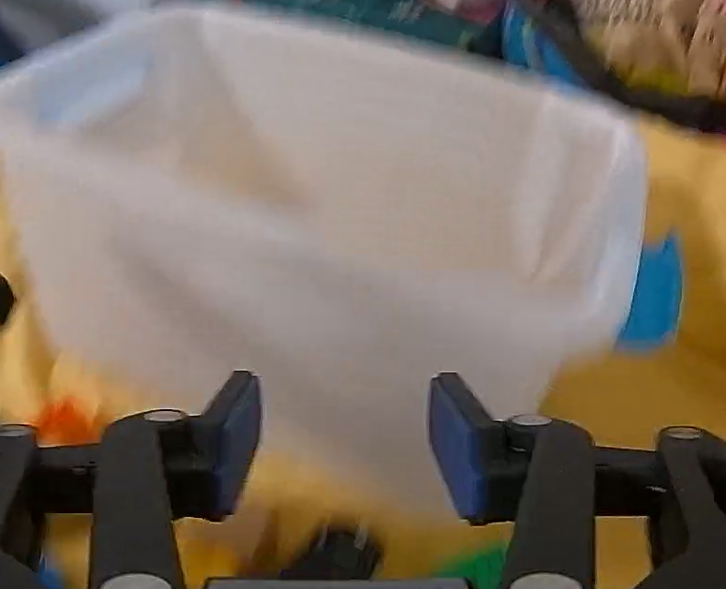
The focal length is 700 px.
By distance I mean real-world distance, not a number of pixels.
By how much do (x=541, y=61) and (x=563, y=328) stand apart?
1.229 ft

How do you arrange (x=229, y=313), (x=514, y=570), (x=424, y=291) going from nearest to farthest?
(x=514, y=570)
(x=424, y=291)
(x=229, y=313)

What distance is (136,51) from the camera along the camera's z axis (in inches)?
13.68

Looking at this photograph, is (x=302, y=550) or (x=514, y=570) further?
(x=302, y=550)

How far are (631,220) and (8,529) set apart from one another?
23.3 centimetres

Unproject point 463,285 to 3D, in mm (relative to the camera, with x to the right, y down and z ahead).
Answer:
(29, -3, 202)

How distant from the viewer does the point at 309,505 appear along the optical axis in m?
0.295

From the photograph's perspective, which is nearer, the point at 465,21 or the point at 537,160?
the point at 537,160

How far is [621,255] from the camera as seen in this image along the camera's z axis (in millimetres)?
227

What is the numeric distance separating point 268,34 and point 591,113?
0.590 ft

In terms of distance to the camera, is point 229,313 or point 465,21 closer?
point 229,313

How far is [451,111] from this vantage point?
1.148ft

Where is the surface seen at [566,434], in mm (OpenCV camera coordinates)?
(28, 20, 94)

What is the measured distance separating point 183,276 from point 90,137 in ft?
0.429

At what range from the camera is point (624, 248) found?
0.754ft

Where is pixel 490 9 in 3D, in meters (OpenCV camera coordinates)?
(0.116, -0.254, 0.583)

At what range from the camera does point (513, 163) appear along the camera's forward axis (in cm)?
35.1

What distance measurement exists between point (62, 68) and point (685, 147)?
36.7 centimetres

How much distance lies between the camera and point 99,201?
0.248 meters

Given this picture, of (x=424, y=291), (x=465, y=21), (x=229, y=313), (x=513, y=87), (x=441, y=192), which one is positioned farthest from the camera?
(x=465, y=21)

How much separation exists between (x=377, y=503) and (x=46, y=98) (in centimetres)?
24.0

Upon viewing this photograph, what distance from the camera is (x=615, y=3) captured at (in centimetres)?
46.5

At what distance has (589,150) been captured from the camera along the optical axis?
32.4 cm
